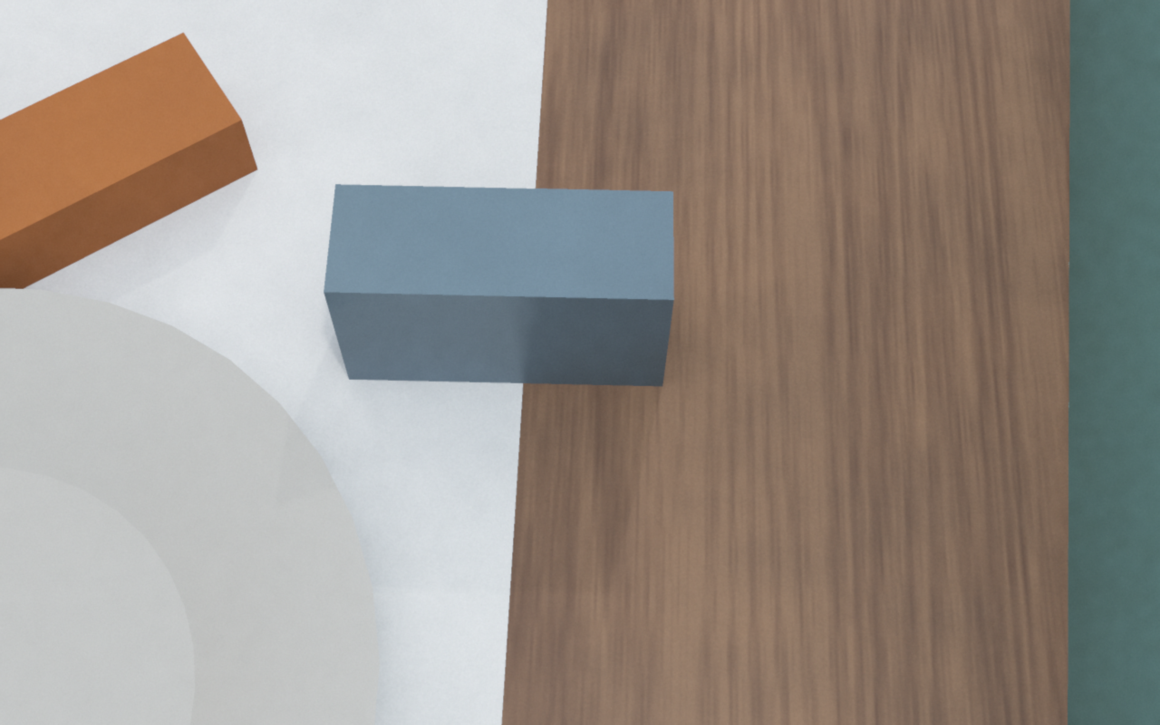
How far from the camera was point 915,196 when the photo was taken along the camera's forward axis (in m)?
0.455

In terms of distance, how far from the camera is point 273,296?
438 mm

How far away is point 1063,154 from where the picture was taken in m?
0.462

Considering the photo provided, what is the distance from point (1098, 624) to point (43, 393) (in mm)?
278

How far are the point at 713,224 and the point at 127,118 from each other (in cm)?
17.0

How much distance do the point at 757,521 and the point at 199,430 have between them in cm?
14.9

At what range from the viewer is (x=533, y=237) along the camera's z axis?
0.389 meters

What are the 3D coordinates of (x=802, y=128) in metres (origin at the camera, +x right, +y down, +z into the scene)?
(0.067, -0.071, 0.465)

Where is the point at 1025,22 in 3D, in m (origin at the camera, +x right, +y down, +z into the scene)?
(0.140, -0.107, 0.484)

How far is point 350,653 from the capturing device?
37.6cm

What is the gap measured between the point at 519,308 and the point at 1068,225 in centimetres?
17.3

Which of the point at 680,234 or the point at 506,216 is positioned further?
the point at 680,234

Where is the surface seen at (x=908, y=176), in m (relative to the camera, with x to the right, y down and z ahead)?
(0.098, -0.055, 0.458)

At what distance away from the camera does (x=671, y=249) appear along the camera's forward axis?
38.8cm

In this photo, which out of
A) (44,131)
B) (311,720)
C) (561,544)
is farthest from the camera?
(44,131)

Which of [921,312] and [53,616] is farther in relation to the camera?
[921,312]

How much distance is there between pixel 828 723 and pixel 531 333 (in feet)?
0.407

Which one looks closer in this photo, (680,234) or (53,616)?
(53,616)

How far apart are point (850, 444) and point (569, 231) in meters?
0.099

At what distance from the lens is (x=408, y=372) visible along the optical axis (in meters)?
0.421

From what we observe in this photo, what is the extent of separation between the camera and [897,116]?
0.468 m

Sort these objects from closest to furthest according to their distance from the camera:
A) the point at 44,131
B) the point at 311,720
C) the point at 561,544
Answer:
the point at 311,720 → the point at 561,544 → the point at 44,131

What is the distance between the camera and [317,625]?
14.99 inches
